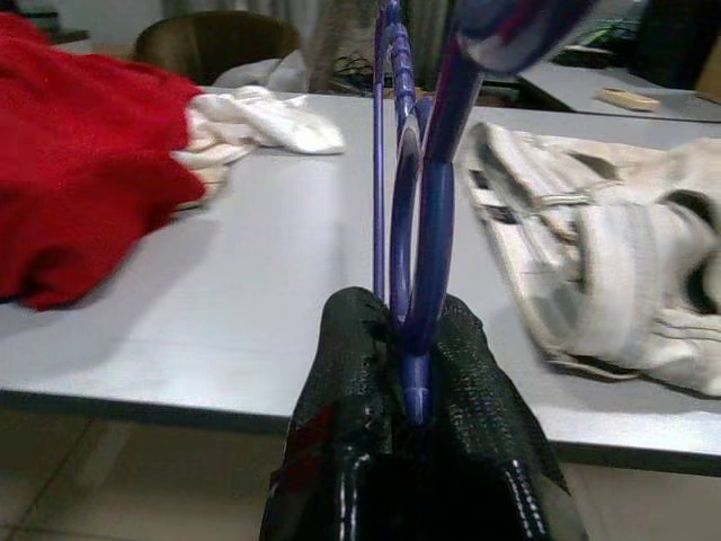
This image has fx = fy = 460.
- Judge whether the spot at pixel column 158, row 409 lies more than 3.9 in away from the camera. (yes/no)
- Yes.
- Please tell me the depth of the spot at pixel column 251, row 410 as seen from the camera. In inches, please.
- I'd estimate 8.6 in.
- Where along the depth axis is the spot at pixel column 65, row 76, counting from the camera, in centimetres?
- The spot at pixel column 65, row 76 sits about 31.1 cm away.
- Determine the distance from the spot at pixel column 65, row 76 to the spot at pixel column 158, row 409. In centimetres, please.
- Approximately 24.4 cm.
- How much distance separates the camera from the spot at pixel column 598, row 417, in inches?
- 8.8 in, roughly.
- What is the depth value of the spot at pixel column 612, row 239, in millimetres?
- The depth is 245 mm.
